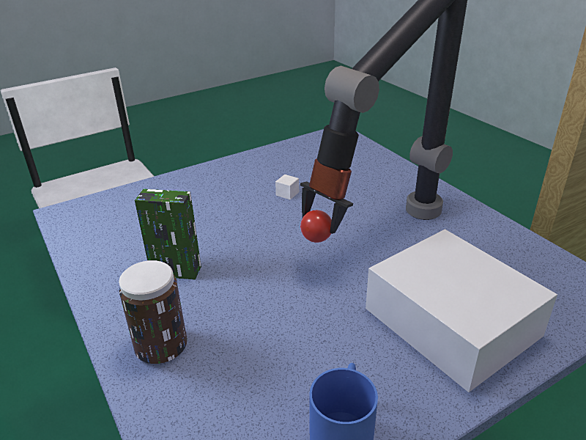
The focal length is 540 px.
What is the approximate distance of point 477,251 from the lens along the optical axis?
95.9 centimetres

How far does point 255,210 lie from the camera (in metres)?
1.261

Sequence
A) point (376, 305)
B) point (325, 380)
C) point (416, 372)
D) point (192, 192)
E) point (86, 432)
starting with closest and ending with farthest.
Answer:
point (325, 380)
point (416, 372)
point (376, 305)
point (192, 192)
point (86, 432)

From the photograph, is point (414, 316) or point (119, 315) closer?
point (414, 316)

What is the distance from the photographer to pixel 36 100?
1.966 meters

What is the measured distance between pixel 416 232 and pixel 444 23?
1.410 ft

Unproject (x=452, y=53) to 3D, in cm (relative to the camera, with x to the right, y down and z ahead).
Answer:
(30.4, -31.7, 102.5)

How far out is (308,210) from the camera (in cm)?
100.8

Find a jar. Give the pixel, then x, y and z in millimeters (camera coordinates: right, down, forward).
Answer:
(153,311), at (-211, 138, 811)

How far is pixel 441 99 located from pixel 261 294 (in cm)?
52.4

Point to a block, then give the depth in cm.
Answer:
(287, 187), 128.2 cm

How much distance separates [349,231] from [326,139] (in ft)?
1.050

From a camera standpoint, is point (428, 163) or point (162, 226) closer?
point (162, 226)

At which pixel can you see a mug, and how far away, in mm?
(343,405), 781 mm

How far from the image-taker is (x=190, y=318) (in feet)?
3.167

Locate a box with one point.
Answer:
[169,230]

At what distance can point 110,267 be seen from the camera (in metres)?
1.093

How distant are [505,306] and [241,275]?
0.490m

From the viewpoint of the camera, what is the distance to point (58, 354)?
1989mm

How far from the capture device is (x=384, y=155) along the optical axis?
4.878 feet

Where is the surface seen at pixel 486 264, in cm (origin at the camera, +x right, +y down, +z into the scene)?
(33.3, 7.6, 92.7)
